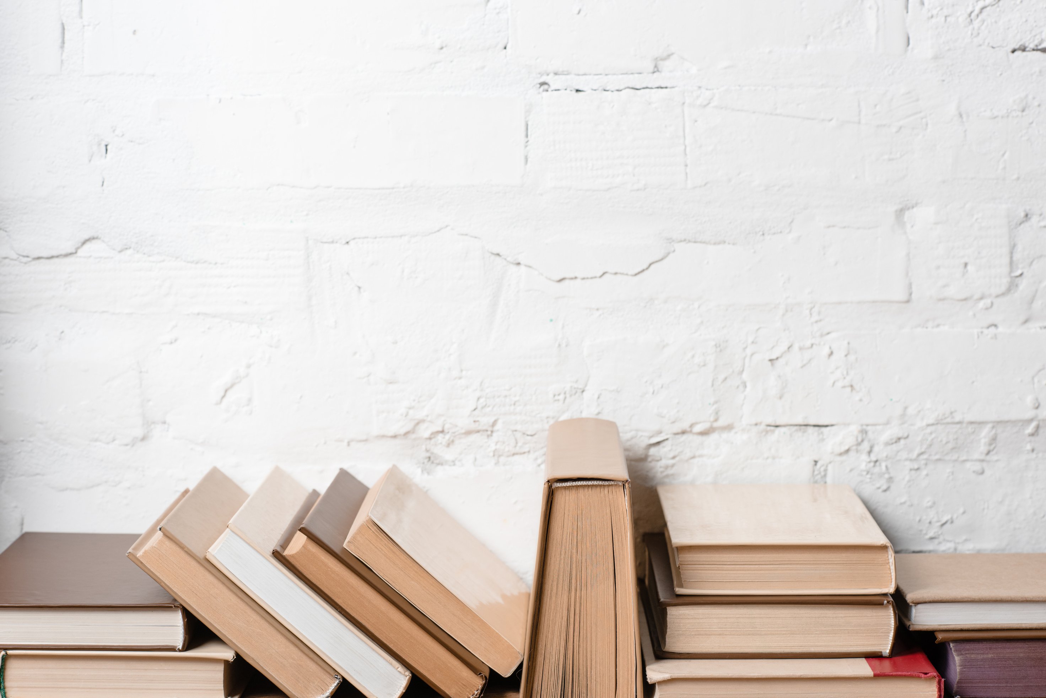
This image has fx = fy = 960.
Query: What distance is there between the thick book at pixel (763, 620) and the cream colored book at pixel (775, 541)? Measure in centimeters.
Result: 4.7
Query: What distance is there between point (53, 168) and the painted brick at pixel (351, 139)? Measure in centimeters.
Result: 20.5
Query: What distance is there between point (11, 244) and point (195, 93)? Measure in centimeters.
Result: 16.3
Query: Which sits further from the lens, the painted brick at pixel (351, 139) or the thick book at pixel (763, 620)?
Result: painted brick
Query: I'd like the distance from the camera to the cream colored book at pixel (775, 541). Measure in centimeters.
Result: 55.6
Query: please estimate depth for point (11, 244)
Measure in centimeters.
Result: 65.3
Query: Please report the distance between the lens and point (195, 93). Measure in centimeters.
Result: 64.5
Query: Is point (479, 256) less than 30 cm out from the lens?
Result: nope
